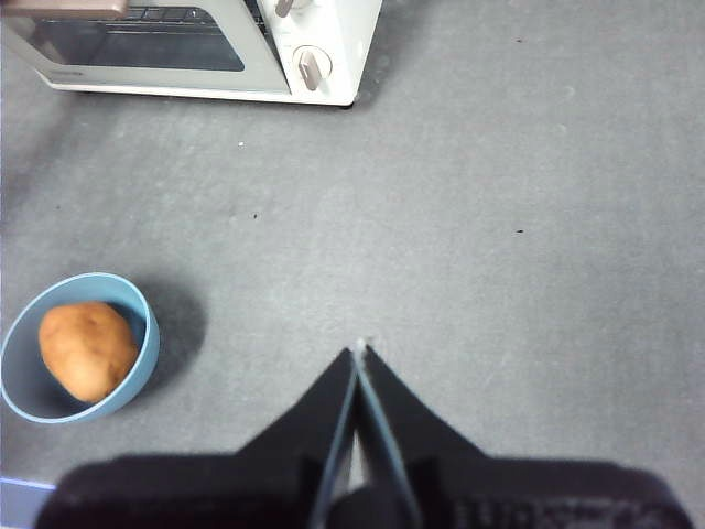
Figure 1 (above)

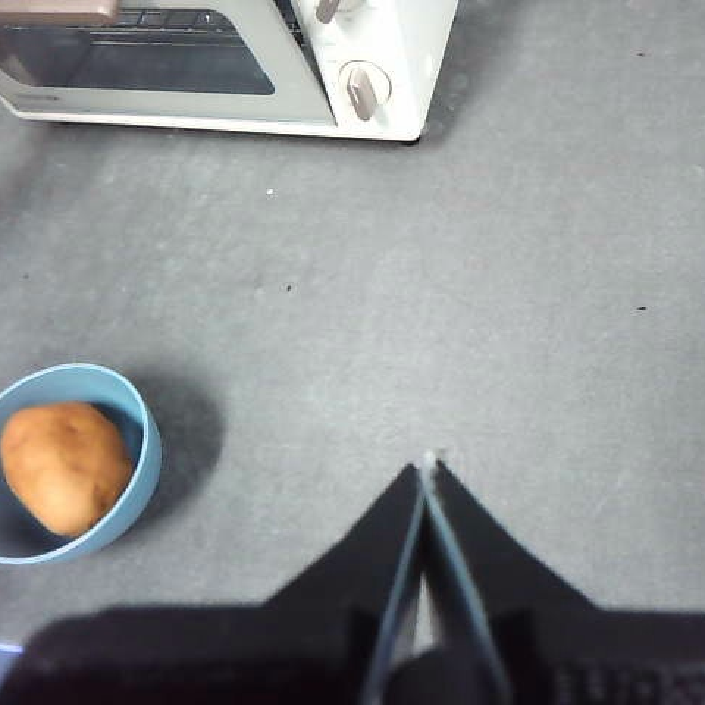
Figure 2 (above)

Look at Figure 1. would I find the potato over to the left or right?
left
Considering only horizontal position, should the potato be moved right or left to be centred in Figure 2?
right
